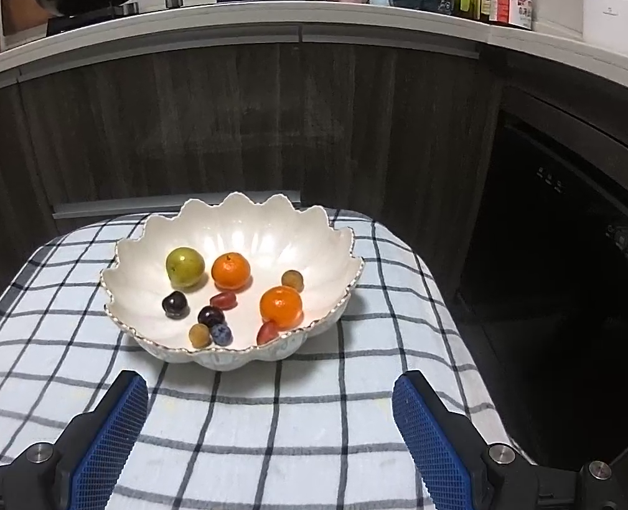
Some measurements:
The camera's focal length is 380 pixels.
[INFO] distance from camera to the glossy white ceramic-looking bowl at column 230, row 239: 51.4 cm
[INFO] viewer distance to the point at column 441, row 481: 7.9 cm
[INFO] the point at column 446, row 229 depth value: 88.8 cm
[INFO] the point at column 13, row 367 camera range: 32.0 cm
